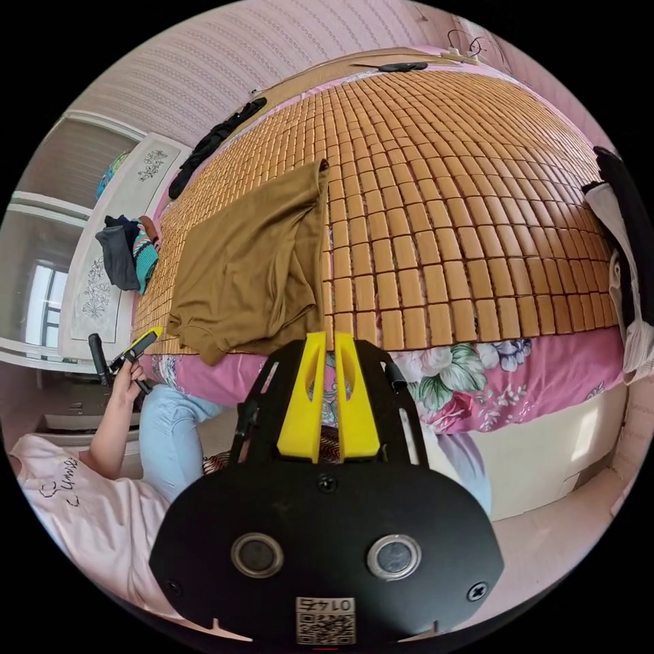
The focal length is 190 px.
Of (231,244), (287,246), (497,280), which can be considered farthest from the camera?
(231,244)

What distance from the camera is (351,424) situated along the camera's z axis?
0.07 meters

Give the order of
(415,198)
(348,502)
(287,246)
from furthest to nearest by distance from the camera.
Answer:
(287,246)
(415,198)
(348,502)

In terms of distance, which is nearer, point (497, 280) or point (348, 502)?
point (348, 502)

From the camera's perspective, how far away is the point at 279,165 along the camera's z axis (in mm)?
296

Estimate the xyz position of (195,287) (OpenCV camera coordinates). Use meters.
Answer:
(-0.291, -0.102, 0.354)

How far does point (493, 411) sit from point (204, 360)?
1.405 feet

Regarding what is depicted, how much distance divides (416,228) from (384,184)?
0.08 m

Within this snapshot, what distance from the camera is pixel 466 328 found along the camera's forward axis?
0.15 m

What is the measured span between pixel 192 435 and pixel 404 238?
2.008ft

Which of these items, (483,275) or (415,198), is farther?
(415,198)

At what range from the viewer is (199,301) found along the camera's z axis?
33.4 cm

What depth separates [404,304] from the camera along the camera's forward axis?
0.17 meters

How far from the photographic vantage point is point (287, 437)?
0.06 m

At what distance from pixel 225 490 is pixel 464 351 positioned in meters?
0.19

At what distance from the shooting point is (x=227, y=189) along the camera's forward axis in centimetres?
38.0

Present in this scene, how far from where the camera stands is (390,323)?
7.04 inches

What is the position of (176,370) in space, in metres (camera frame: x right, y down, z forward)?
(-0.374, 0.088, 0.380)

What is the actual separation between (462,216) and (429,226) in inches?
1.61

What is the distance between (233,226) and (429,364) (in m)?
0.40

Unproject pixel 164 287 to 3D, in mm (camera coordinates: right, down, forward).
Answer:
(-532, -149, 475)

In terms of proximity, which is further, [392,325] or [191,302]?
[191,302]

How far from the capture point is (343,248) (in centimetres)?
20.8
